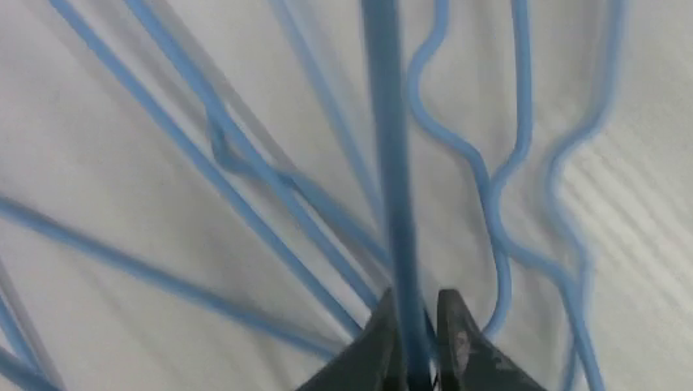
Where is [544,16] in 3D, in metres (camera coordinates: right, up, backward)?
(0.055, 0.050, -0.152)

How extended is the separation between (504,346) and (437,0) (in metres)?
0.099

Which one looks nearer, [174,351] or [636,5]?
[636,5]

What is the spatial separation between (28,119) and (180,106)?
4.6 cm

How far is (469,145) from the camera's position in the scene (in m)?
0.156

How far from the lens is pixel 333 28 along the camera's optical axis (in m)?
0.162

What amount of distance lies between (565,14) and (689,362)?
104mm

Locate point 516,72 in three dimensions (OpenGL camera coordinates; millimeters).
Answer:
(47, 34, -153)

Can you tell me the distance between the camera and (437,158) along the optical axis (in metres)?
0.157

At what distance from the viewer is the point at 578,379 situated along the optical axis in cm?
15.1

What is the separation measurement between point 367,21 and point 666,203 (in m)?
0.098

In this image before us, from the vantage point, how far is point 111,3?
17.4 cm

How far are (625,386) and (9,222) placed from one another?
7.31 inches

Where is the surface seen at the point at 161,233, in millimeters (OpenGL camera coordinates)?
(-53, -11, -172)

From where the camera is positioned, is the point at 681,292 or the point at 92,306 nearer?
the point at 681,292

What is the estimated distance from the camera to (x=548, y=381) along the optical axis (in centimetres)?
15.3

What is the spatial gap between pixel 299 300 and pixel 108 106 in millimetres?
78

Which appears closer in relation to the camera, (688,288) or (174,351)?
(688,288)

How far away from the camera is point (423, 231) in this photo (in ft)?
0.519

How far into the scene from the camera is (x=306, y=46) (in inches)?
6.45

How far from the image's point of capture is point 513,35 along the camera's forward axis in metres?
0.154
